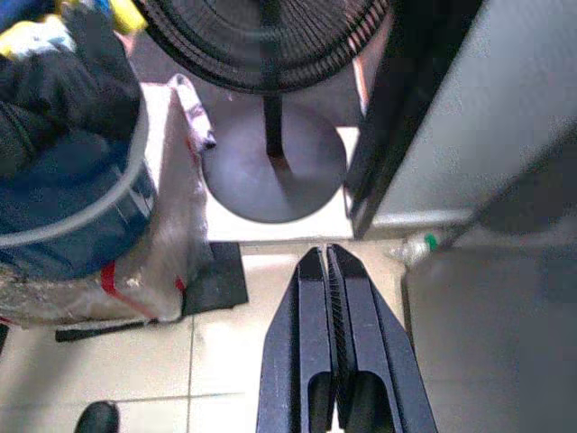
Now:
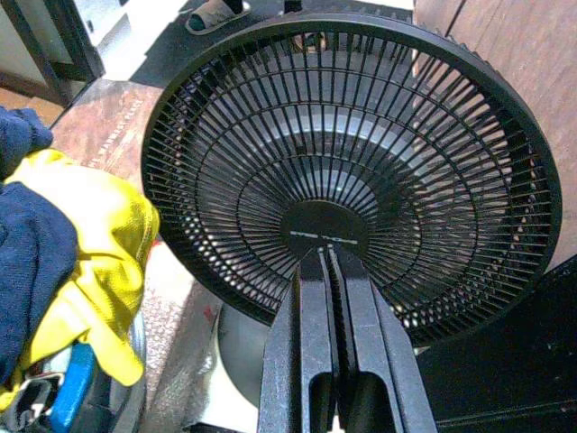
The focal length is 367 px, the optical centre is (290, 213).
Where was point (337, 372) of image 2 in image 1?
on the gripper
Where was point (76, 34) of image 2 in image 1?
out of view
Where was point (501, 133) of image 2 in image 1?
out of view
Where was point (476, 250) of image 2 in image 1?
out of view
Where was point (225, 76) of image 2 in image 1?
out of view
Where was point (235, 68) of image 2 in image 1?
out of view
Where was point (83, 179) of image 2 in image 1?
out of view
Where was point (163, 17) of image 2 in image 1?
out of view
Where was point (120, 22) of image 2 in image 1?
out of view
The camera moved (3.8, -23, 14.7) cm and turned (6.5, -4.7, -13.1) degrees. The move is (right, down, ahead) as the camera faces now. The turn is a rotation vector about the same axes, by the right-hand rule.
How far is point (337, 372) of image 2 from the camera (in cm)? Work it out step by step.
Match in image 1: it moves with the camera, so can't triangulate
Depth by eye ≈ 7.2 cm
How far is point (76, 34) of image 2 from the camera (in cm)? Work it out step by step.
Match in image 1: out of view, so can't triangulate
Depth by eye ≈ 92.2 cm
